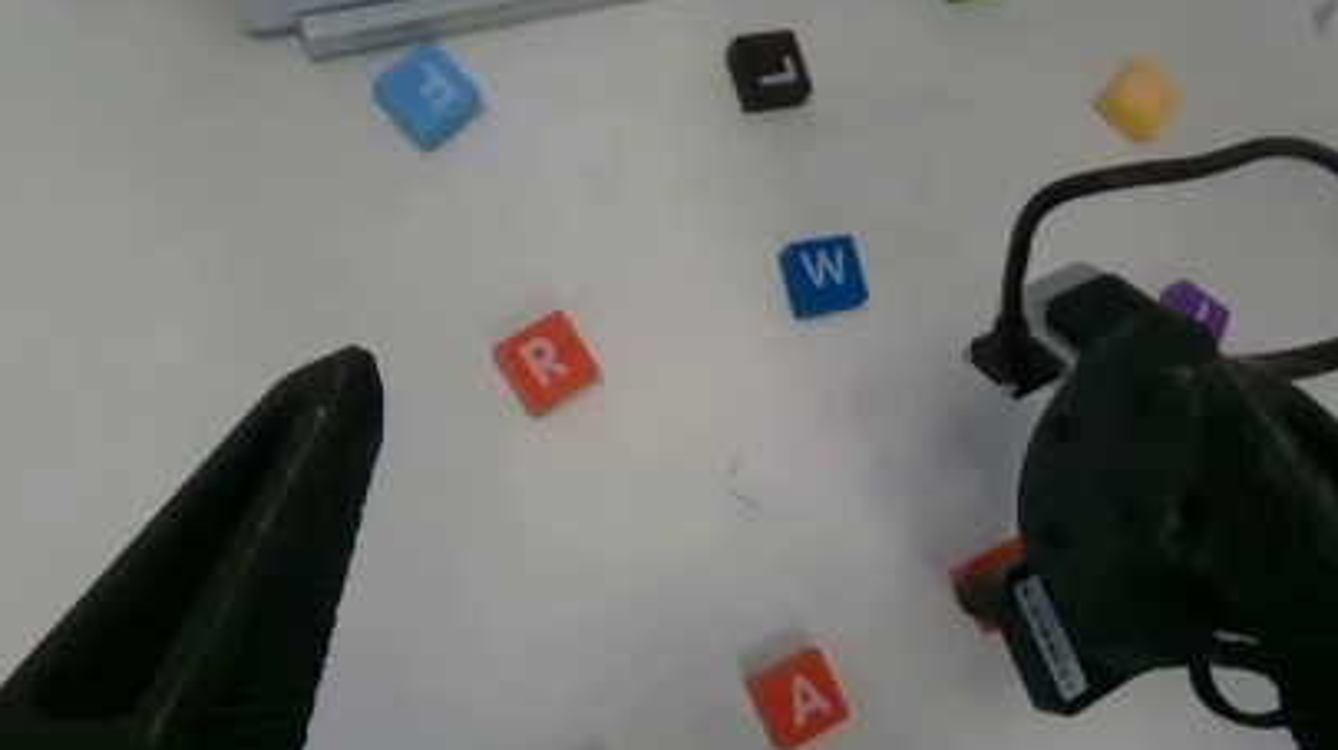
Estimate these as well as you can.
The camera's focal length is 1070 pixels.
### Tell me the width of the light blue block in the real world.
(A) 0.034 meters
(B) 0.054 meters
(A)

